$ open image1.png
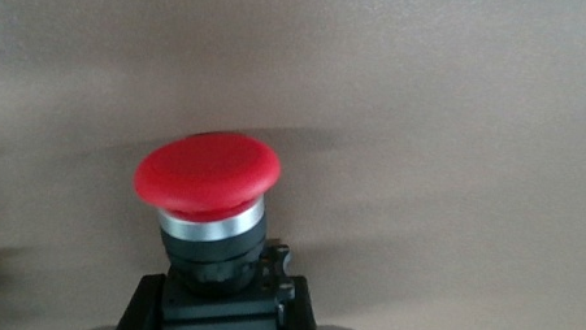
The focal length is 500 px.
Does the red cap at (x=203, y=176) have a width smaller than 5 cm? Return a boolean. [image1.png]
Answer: True
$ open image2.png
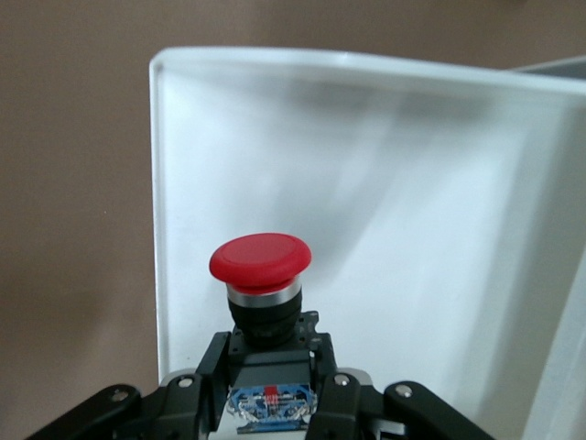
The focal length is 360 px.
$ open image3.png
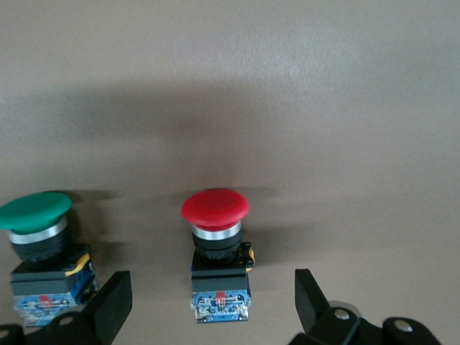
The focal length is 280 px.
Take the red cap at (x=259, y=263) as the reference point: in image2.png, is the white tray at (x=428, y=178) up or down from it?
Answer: Up.
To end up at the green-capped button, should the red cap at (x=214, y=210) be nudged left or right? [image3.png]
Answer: Left.
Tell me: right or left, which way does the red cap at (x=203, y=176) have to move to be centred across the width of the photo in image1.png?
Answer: Right.
